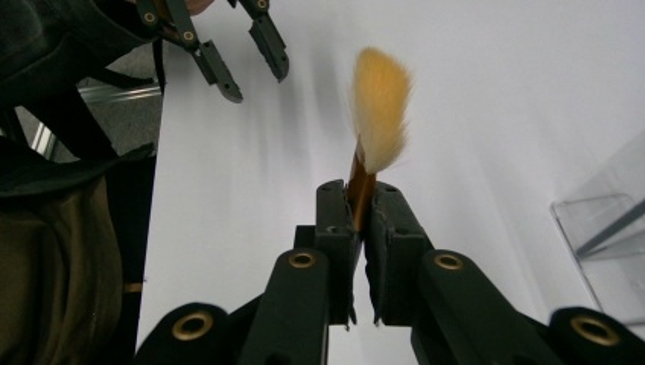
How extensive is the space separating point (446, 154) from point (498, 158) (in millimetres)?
40

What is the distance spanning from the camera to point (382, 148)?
81 millimetres

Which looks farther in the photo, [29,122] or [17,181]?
[29,122]

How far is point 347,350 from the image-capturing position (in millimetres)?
211

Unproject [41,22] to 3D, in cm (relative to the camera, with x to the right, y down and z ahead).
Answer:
(-24.7, -14.2, 28.9)

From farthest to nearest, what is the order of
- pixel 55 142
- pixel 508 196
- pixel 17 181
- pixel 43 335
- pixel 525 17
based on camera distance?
pixel 55 142
pixel 17 181
pixel 525 17
pixel 43 335
pixel 508 196

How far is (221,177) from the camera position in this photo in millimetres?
285

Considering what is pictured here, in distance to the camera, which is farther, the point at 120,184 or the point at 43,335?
the point at 120,184

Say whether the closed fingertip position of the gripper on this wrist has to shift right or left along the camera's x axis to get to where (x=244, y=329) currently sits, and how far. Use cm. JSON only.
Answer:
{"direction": "left", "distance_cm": 2.4}

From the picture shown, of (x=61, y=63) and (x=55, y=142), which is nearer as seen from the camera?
(x=61, y=63)

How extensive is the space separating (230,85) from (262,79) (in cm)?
12.5

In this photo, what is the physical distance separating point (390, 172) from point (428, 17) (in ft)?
0.642

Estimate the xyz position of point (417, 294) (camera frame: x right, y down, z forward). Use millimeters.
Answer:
(21, 25, 75)

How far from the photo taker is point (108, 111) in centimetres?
122.0

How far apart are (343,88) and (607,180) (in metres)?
0.225

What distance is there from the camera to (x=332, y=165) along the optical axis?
27.9 centimetres

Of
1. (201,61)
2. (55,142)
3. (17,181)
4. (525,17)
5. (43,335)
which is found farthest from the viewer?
(55,142)

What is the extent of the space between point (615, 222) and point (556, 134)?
10.5cm

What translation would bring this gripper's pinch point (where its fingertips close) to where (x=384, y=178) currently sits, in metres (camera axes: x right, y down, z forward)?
(0.041, -0.010, 0.155)

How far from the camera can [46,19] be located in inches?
11.39

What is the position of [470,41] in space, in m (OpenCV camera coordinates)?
(0.148, -0.141, 0.328)

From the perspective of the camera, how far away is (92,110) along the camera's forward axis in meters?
1.237

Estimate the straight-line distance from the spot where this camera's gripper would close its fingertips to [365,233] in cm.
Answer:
1.9

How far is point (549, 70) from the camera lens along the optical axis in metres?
0.300

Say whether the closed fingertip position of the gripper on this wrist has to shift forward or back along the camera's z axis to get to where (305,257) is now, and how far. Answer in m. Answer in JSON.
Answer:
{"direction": "back", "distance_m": 0.039}

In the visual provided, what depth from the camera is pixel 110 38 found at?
0.298 m

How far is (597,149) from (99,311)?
471mm
